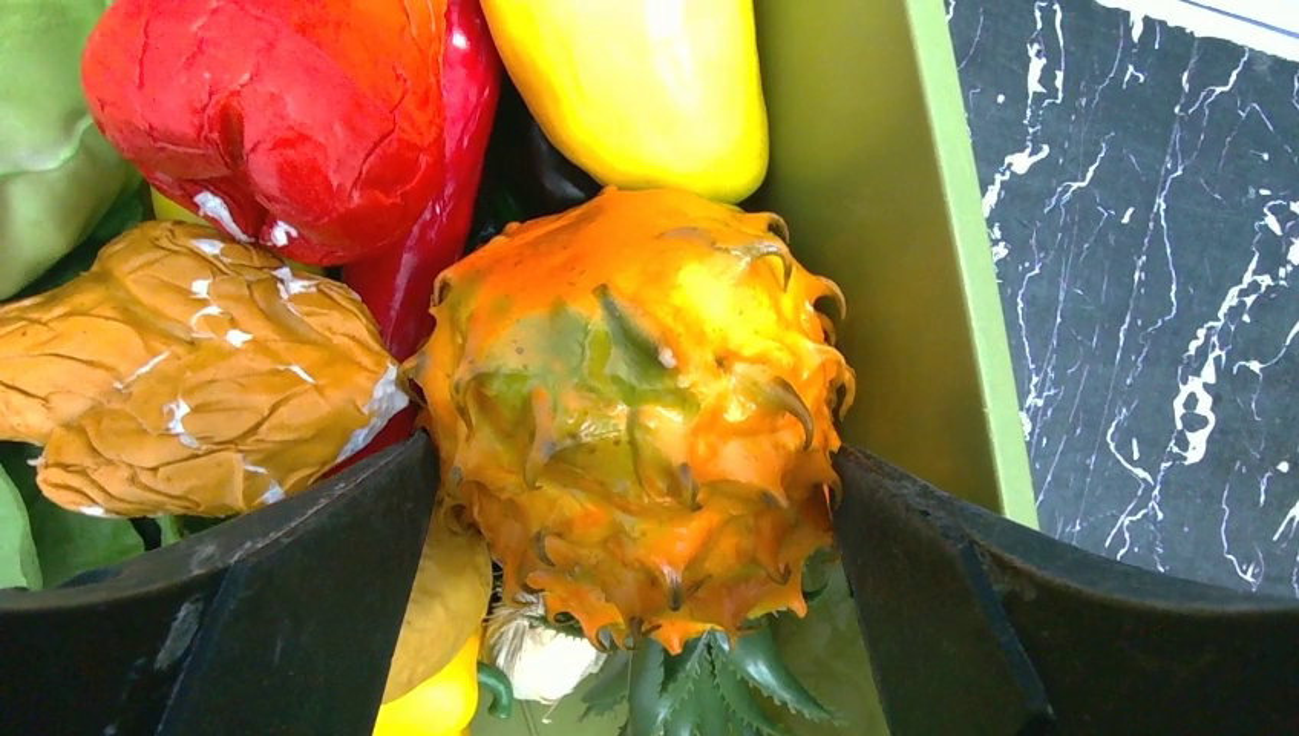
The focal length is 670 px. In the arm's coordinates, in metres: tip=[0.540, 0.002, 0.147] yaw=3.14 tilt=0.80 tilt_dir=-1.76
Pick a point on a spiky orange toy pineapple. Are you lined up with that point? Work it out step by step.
Spiky orange toy pineapple: at (638, 408)
Going straight down, the gripper lands at: (629, 457)
Offset right in the image ~ -0.004 m
Offset up in the image ~ 0.016 m
Image right, in the arm's axes = (cos(yaw), sin(yaw)) = (cos(3.14), sin(3.14)) = (-1.000, 0.002)
Image up, in the arm's axes = (-sin(yaw), cos(yaw)) = (-0.002, -1.000)
Move = offset right * image right + offset up * image up = -0.004 * (-1.000, 0.002) + 0.016 * (-0.002, -1.000) = (0.004, -0.016) m
Target = tip + move = (0.540, 0.002) + (0.004, -0.016) = (0.544, -0.014) m
Length of the move = sqrt(0.004**2 + (-0.016)**2) = 0.016 m
Lined up (within 0.02 m)? 0.016 < 0.02, so yes
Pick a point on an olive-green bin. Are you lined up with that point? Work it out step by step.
Olive-green bin: at (958, 259)
Going straight down, the gripper lands at: (629, 457)
Offset right in the image ~ 0.054 m
Offset up in the image ~ 0.041 m
Image right, in the arm's axes = (cos(yaw), sin(yaw)) = (cos(3.14), sin(3.14)) = (-1.000, 0.002)
Image up, in the arm's axes = (-sin(yaw), cos(yaw)) = (-0.002, -1.000)
Move = offset right * image right + offset up * image up = 0.054 * (-1.000, 0.002) + 0.041 * (-0.002, -1.000) = (-0.054, -0.041) m
Target = tip + move = (0.540, 0.002) + (-0.054, -0.041) = (0.486, -0.039) m
Length of the move = sqrt((-0.054)**2 + (-0.041)**2) = 0.068 m
Lined up (within 0.02 m)? 0.068 >= 0.02, so no
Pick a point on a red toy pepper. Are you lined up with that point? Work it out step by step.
Red toy pepper: at (291, 109)
Going straight down, the gripper lands at: (629, 457)
Offset right in the image ~ -0.060 m
Offset up in the image ~ 0.066 m
Image right, in the arm's axes = (cos(yaw), sin(yaw)) = (cos(3.14), sin(3.14)) = (-1.000, 0.002)
Image up, in the arm's axes = (-sin(yaw), cos(yaw)) = (-0.002, -1.000)
Move = offset right * image right + offset up * image up = -0.060 * (-1.000, 0.002) + 0.066 * (-0.002, -1.000) = (0.060, -0.066) m
Target = tip + move = (0.540, 0.002) + (0.060, -0.066) = (0.600, -0.064) m
Length of the move = sqrt(0.060**2 + (-0.066)**2) = 0.089 m
Lined up (within 0.02 m)? 0.089 >= 0.02, so no
